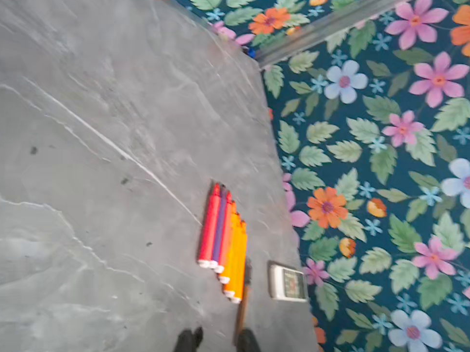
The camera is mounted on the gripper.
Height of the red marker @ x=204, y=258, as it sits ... 1.5cm
